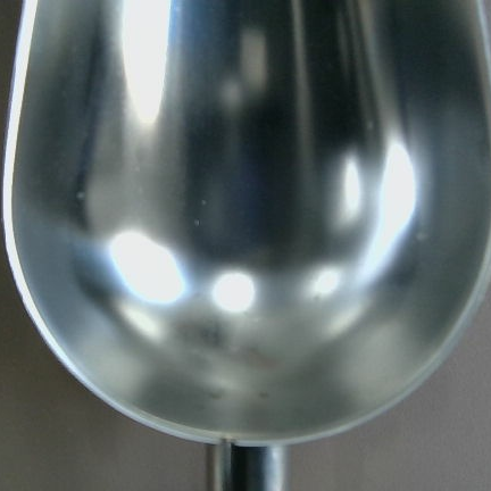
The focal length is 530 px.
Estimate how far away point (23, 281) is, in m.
0.11
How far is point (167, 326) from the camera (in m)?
0.12
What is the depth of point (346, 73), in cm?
12.5
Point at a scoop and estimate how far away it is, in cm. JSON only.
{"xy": [254, 186], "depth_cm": 13.3}
